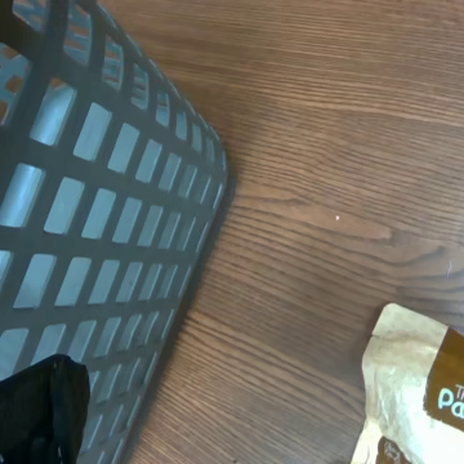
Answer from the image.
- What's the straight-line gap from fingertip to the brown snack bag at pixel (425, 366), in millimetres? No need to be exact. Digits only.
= 196
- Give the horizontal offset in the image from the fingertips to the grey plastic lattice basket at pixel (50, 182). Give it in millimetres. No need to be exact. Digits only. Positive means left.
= +98
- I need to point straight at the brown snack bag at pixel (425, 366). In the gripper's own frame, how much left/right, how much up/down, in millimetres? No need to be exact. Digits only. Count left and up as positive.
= -91, -118
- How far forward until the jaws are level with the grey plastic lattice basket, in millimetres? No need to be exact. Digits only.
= 98
